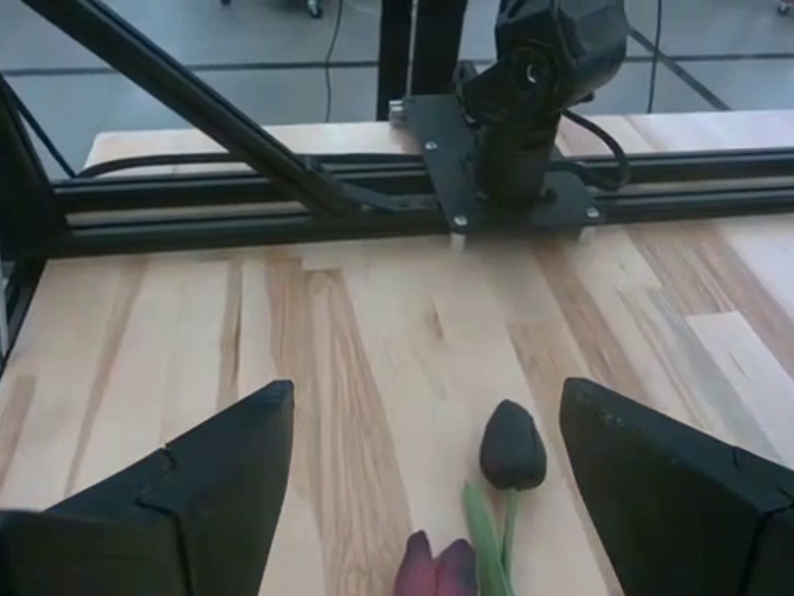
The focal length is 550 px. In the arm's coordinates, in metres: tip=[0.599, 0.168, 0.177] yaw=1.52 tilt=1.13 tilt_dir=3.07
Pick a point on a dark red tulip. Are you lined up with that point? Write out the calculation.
Dark red tulip: pixel (441, 569)
Where the gripper would land if lowered straight down: below the picture
Offset right in the picture ≈ 0.028 m
Offset up in the picture ≈ 0.025 m
Picture right, in the arm's axes = (cos(yaw), sin(yaw)) = (cos(1.52), sin(1.52)) = (0.051, 0.999)
Picture up, in the arm's axes = (-sin(yaw), cos(yaw)) = (-0.999, 0.051)
Move = offset right × picture right + offset up × picture up = 0.028 × (0.051, 0.999) + 0.025 × (-0.999, 0.051) = (-0.024, 0.029) m
Goal = tip + move = (0.599, 0.168) + (-0.024, 0.029) = (0.575, 0.197) m
Distance to move = √((-0.024)² + 0.029²) = 0.038 m
Lined up (within 0.02 m)? 0.038 ≥ 0.02, so no
